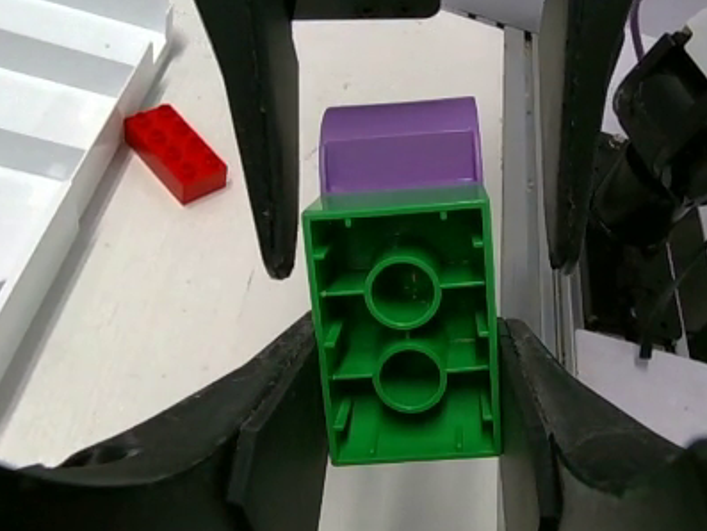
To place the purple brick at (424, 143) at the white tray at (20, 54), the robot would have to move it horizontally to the left in the image.
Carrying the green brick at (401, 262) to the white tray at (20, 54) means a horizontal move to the left in the frame.
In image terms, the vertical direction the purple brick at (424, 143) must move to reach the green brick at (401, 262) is down.
